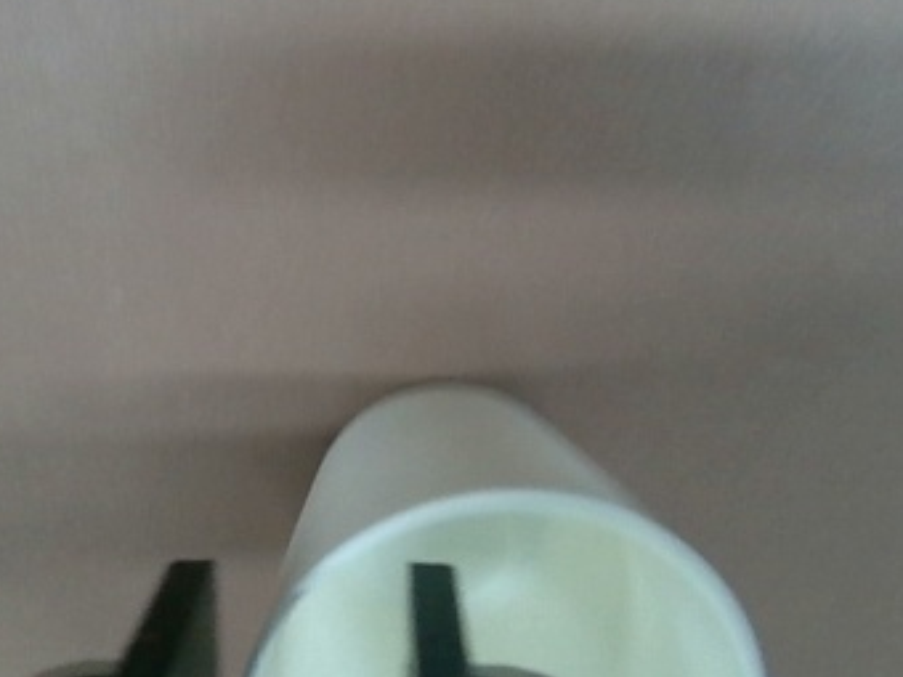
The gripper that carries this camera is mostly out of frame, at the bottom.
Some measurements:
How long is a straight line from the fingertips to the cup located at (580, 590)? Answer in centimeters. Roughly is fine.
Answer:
7
